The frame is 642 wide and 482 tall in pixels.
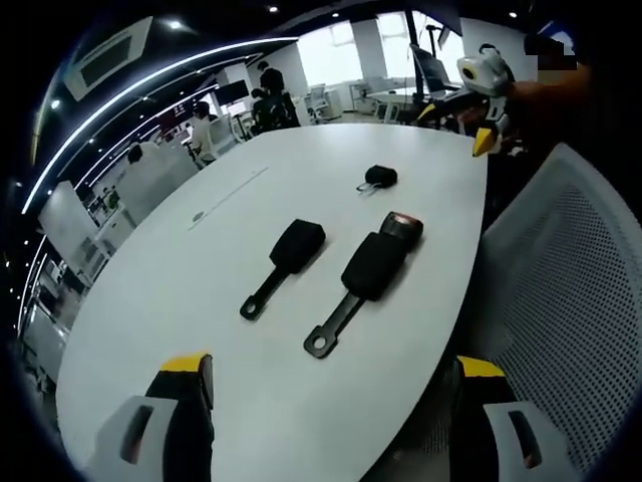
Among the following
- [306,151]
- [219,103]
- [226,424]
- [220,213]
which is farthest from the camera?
[219,103]

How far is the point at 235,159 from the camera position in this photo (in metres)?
0.74

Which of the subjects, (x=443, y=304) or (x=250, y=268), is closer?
(x=443, y=304)

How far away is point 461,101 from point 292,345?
44.5 centimetres

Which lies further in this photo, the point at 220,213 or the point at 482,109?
the point at 220,213

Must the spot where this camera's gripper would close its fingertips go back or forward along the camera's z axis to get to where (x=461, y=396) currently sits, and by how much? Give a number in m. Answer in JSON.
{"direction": "back", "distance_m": 0.057}

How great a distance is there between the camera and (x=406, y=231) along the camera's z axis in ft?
0.82

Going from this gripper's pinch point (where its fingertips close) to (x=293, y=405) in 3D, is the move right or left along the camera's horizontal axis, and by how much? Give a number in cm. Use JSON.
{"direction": "left", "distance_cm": 3.9}

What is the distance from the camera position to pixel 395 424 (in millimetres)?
137

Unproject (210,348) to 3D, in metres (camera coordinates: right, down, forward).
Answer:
(-0.156, 0.122, 0.225)

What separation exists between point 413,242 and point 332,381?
7.34 inches

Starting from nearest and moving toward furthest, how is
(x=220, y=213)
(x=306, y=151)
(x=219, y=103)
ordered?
(x=220, y=213)
(x=306, y=151)
(x=219, y=103)

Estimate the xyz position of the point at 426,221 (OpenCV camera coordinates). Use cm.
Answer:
(14.4, -5.0, 28.9)

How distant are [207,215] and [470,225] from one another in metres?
0.56

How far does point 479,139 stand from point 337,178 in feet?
0.95

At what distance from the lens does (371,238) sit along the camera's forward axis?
250 mm

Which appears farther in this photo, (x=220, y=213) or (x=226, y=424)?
(x=220, y=213)

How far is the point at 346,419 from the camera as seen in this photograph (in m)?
0.15

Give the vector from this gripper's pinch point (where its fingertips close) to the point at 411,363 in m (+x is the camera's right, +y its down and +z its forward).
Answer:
(0.075, 0.045, 0.058)

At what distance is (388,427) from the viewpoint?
137 millimetres

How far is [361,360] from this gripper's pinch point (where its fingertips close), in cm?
8.9

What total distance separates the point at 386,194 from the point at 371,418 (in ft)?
1.08

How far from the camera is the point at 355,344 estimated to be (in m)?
0.20

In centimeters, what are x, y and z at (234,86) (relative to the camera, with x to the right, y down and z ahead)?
(-185.7, -326.2, 283.7)

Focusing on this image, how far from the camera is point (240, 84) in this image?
2.87 m

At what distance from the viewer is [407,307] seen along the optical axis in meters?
0.21

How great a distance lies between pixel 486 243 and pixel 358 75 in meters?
4.47
